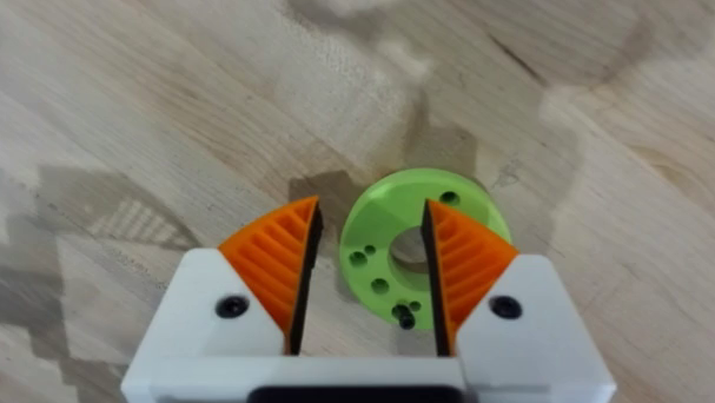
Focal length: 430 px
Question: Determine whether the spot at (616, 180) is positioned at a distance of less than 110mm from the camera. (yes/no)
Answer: no

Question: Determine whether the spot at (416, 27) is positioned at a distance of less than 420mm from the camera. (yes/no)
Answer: yes

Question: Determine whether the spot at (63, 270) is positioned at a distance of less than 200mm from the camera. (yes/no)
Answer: no

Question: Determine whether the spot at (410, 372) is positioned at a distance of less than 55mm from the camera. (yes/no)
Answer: no

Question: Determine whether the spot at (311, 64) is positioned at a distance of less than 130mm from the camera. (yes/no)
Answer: no

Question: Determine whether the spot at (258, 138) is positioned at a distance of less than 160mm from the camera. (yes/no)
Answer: no

